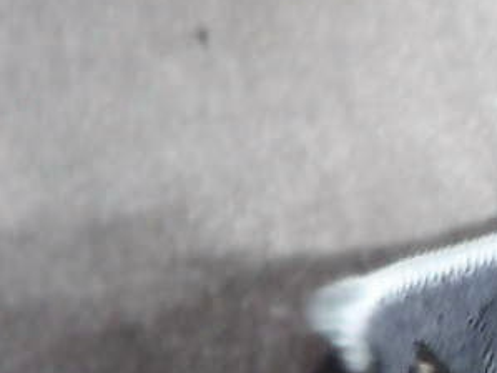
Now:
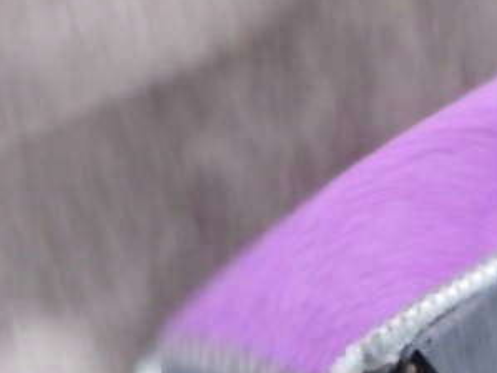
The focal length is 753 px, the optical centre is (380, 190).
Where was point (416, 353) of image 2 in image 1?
on the gripper
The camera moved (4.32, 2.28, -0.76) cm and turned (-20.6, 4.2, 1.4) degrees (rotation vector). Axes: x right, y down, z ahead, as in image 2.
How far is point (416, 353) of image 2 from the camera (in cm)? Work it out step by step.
In image 1: it moves with the camera, so can't triangulate
Estimated depth: about 12.2 cm
